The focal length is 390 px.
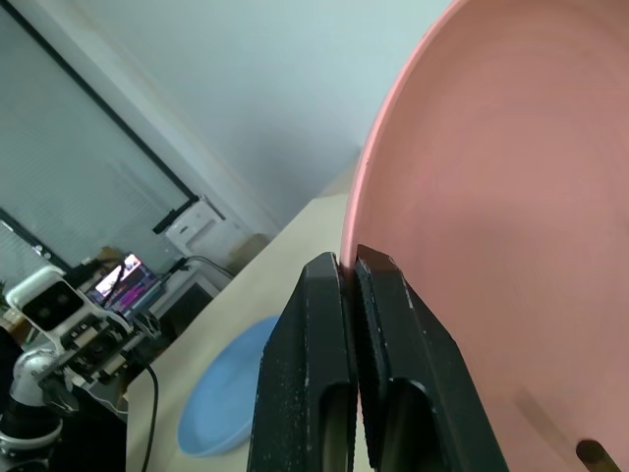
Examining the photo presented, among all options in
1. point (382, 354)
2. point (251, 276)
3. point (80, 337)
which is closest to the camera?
point (382, 354)

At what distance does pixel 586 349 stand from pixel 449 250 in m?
0.065

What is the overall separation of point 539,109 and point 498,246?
2.11 inches

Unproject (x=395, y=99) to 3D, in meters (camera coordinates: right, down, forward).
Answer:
(0.019, -0.031, 0.088)

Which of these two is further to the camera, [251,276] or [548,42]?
[251,276]

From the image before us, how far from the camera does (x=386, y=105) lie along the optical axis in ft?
0.285

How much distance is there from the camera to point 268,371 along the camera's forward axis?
0.063 metres

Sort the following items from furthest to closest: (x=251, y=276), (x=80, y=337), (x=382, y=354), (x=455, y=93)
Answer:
(x=251, y=276) → (x=80, y=337) → (x=455, y=93) → (x=382, y=354)

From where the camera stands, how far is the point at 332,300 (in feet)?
0.235

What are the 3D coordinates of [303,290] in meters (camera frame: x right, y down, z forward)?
(-0.001, 0.011, 0.075)

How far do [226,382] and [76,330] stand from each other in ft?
0.748

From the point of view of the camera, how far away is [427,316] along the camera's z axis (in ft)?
0.229

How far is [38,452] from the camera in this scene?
0.419 m

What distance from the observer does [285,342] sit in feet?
0.218

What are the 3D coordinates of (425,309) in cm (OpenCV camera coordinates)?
(2.1, 1.3, 7.1)

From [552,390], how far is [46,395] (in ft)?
1.554

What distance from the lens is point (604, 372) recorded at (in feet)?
0.437

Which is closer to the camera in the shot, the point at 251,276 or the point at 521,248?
the point at 521,248

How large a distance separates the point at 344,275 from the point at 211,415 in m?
0.460

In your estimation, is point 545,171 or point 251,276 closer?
point 545,171

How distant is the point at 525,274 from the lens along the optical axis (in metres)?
0.133

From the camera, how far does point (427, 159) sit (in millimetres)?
119

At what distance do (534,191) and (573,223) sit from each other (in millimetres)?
22
